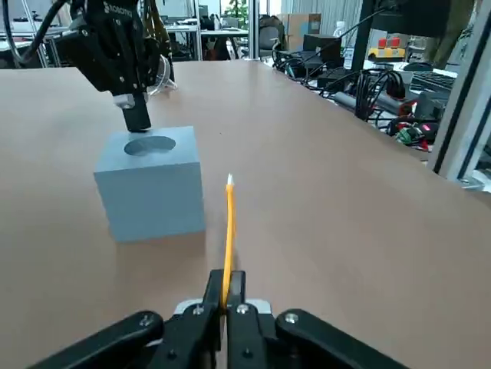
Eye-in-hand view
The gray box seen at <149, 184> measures 8.6 centimeters across.
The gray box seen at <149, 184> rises 8.2 centimeters from the table.
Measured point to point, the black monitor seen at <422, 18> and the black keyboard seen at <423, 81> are 17.9 centimeters apart.
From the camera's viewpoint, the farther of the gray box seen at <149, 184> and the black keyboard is the black keyboard.
